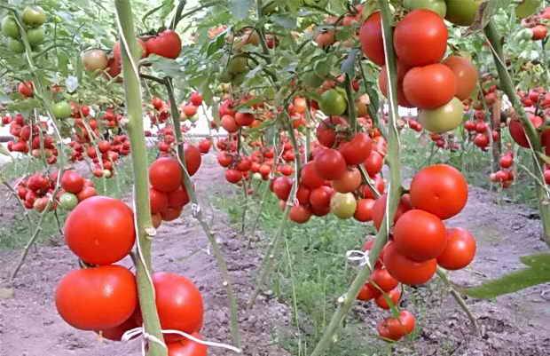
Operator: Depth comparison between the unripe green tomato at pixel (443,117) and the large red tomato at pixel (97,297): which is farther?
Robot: The unripe green tomato.
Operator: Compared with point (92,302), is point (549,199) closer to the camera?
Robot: No.
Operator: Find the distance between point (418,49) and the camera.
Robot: ~109 cm.
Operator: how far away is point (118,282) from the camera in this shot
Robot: ~96 cm.
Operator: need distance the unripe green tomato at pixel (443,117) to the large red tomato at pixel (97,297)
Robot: ~50 cm.
